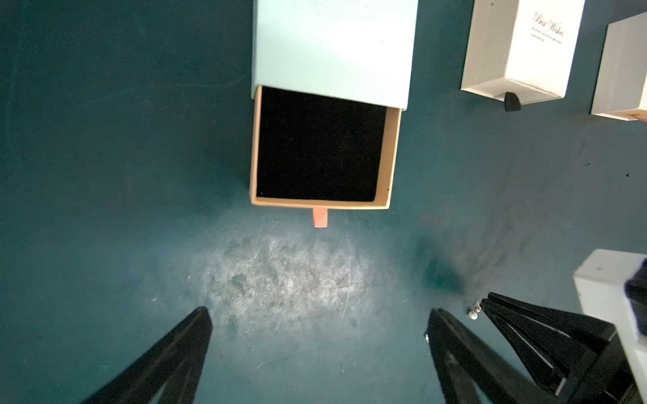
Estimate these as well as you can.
Operator: how far away is the spot at (239, 219) from the camera in this shot
Robot: 15.0 cm.
Operator: Estimate the real-world distance between the spot at (580, 73) and the spot at (239, 219).
Robot: 37.8 cm.
Operator: Tell me the distance between the camera and the spot at (378, 210).
Robot: 18.6 cm.
Operator: How much distance separates the camera from the spot at (180, 32)?
Robot: 12.4 cm.
